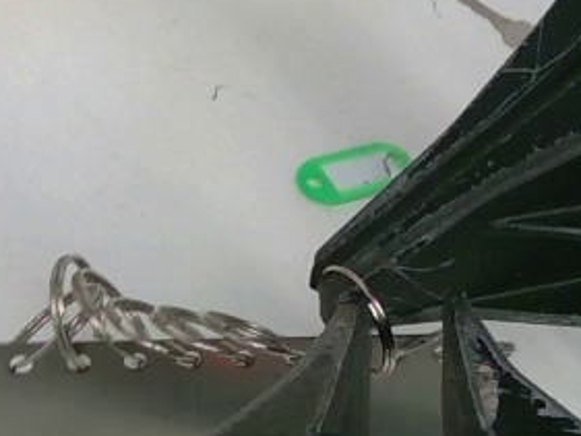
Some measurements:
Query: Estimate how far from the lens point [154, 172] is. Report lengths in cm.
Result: 28.4 centimeters
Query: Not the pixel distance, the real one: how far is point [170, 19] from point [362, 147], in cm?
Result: 9.5 centimeters
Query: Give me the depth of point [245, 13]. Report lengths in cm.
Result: 35.0 centimeters
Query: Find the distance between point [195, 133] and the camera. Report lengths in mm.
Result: 300 millimeters
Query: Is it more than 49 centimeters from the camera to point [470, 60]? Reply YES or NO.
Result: NO
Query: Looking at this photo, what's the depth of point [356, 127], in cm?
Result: 32.3 centimeters
